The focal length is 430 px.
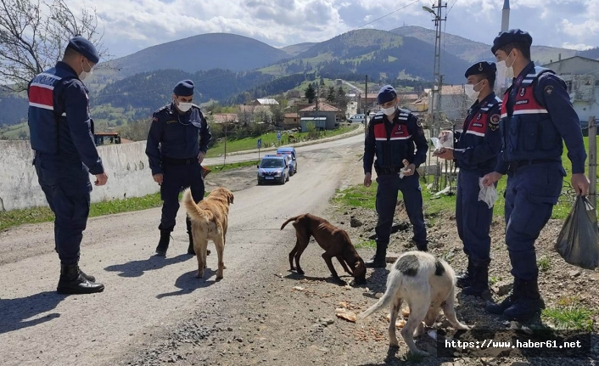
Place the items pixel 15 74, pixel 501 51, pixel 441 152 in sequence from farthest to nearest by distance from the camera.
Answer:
pixel 15 74, pixel 441 152, pixel 501 51

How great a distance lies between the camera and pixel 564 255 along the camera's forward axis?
4031 mm

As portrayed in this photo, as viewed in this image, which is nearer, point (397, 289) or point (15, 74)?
point (397, 289)

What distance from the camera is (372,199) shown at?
1825cm

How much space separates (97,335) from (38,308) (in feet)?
3.35

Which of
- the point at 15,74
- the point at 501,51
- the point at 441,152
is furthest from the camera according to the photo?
the point at 15,74

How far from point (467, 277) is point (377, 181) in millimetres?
1876

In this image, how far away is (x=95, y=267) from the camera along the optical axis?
592cm

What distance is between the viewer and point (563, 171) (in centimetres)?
397

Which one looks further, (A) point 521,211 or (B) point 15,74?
(B) point 15,74

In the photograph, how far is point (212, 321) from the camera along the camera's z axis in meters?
4.09

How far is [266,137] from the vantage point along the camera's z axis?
75375 mm

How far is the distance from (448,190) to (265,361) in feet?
40.8

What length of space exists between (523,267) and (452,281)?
0.72 meters

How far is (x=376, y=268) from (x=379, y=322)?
2.19 m

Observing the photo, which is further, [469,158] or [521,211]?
[469,158]

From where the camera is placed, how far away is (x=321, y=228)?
20.8 feet

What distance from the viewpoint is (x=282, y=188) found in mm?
26812

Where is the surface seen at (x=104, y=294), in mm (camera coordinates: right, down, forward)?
(-2136, 1219, 4750)

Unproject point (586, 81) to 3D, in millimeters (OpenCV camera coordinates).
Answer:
(38248, -13559, 57656)

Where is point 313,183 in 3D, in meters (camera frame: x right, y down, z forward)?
(0.94, 0.06, 29.22)

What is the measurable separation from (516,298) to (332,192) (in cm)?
1979

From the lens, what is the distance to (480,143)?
4961 millimetres
